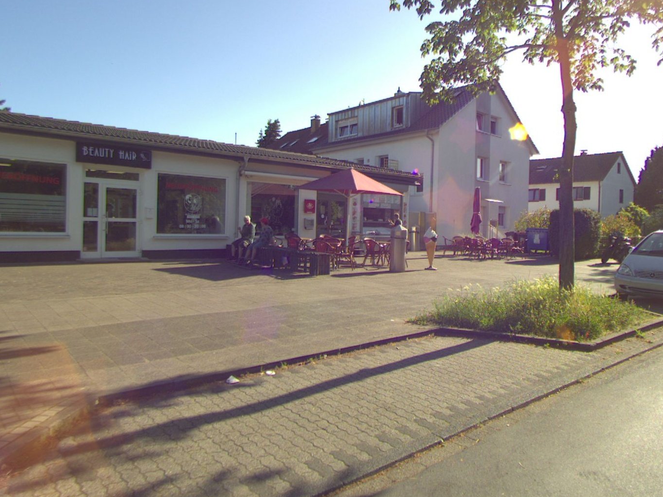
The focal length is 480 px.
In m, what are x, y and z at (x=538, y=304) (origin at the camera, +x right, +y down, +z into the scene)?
(3.27, 0.84, 7.77)

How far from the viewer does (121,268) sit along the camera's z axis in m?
11.7

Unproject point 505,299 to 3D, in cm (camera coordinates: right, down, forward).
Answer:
(271, 77, 768)

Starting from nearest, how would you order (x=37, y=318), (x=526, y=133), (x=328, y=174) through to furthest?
(x=37, y=318) → (x=328, y=174) → (x=526, y=133)

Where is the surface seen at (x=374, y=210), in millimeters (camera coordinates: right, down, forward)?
(2018, -1696, 22569)

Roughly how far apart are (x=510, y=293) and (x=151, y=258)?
10.00 metres

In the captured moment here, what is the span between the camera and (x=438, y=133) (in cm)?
2619

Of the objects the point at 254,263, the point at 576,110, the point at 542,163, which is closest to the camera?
the point at 576,110

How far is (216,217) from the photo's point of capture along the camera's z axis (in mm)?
16541

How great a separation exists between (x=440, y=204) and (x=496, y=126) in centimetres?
783

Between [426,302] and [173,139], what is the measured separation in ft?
32.0

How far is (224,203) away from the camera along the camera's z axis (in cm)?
1603

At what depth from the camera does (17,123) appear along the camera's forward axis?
37.3 ft

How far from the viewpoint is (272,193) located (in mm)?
19975

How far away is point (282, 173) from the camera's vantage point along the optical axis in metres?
16.7

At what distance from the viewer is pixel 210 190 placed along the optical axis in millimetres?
16771

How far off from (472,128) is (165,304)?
79.1 feet

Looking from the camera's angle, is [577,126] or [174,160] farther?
[174,160]

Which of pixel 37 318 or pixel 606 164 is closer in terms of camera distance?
pixel 37 318

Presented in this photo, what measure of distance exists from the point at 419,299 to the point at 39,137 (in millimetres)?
10267

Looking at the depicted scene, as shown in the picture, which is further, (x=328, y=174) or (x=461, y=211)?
(x=461, y=211)

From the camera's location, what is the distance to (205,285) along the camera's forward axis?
32.5 feet

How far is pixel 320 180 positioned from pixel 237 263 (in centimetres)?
367
